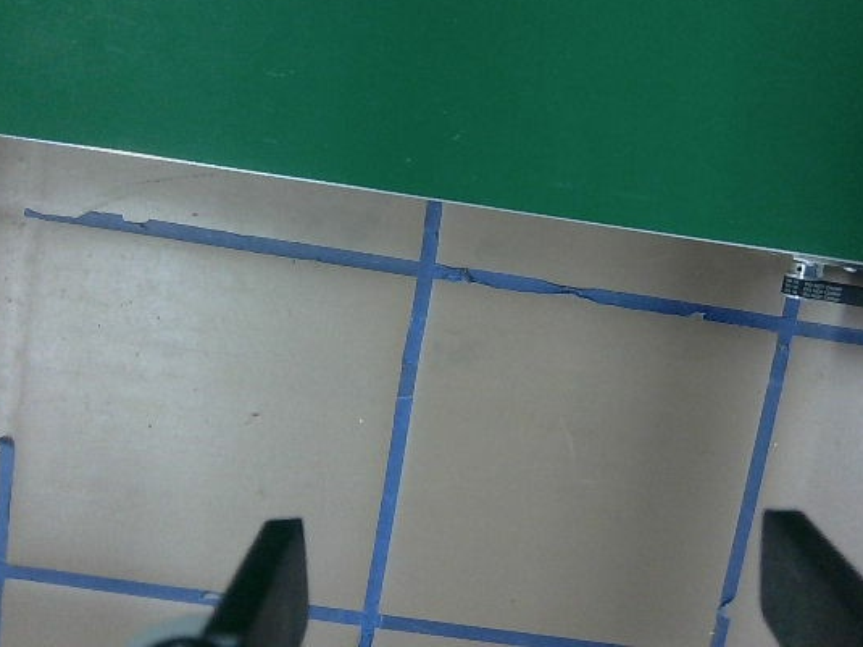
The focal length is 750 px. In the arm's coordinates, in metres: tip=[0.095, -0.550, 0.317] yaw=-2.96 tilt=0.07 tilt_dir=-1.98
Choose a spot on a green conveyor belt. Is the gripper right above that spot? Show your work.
Green conveyor belt: pixel (237, 21)
Spot straight below the gripper: (473, 322)
Error right in the picture ≈ -0.122 m
Error up in the picture ≈ 0.171 m
Picture right, in the arm's axes = (cos(yaw), sin(yaw)) = (cos(-2.96), sin(-2.96)) = (-0.984, -0.181)
Picture up, in the arm's axes = (-sin(yaw), cos(yaw)) = (0.181, -0.984)
Move = error right × picture right + error up × picture up = -0.122 × (-0.984, -0.181) + 0.171 × (0.181, -0.984) = (0.151, -0.146) m
Goal = tip + move = (0.095, -0.550) + (0.151, -0.146) = (0.246, -0.696) m
Distance to move = √(0.151² + (-0.146)²) = 0.210 m
Lined up (within 0.02 m)? 0.210 ≥ 0.02, so no
